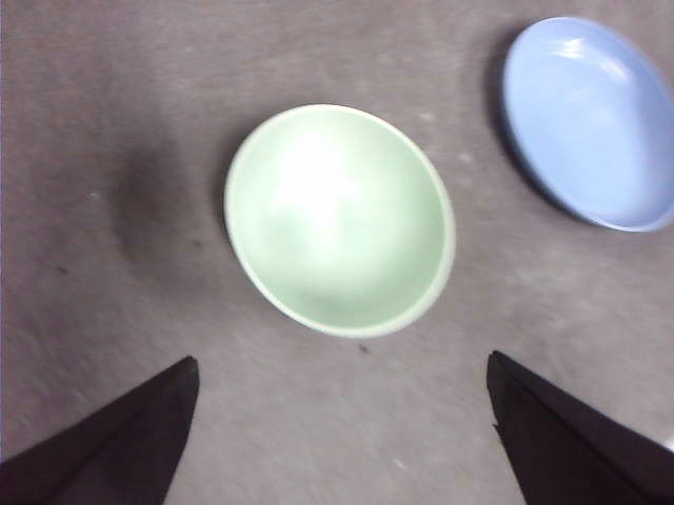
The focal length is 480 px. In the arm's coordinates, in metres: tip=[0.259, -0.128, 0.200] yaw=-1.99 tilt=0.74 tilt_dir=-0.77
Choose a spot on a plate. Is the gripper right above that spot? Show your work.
Plate: at (595, 121)
Where the gripper would land: (256, 397)
Gap right in the image ~ 0.293 m
Gap up in the image ~ 0.243 m
Image right, in the arm's axes = (cos(yaw), sin(yaw)) = (cos(-1.99), sin(-1.99)) = (-0.407, -0.913)
Image up, in the arm's axes = (-sin(yaw), cos(yaw)) = (0.913, -0.407)
Move = gap right * image right + gap up * image up = 0.293 * (-0.407, -0.913) + 0.243 * (0.913, -0.407) = (0.103, -0.366) m
Target = tip + move = (0.259, -0.128) + (0.103, -0.366) = (0.362, -0.494) m
Distance to move = sqrt(0.103**2 + (-0.366)**2) = 0.380 m
Lined up (within 0.02 m)? 0.380 >= 0.02, so no
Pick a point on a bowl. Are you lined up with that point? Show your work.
Bowl: at (340, 219)
Where the gripper would land: (256, 397)
Gap right in the image ~ 0.049 m
Gap up in the image ~ 0.116 m
Image right, in the arm's axes = (cos(yaw), sin(yaw)) = (cos(-1.99), sin(-1.99)) = (-0.407, -0.913)
Image up, in the arm's axes = (-sin(yaw), cos(yaw)) = (0.913, -0.407)
Move = gap right * image right + gap up * image up = 0.049 * (-0.407, -0.913) + 0.116 * (0.913, -0.407) = (0.086, -0.092) m
Target = tip + move = (0.259, -0.128) + (0.086, -0.092) = (0.345, -0.220) m
Distance to move = sqrt(0.086**2 + (-0.092)**2) = 0.126 m
Lined up (within 0.02 m)? 0.126 >= 0.02, so no
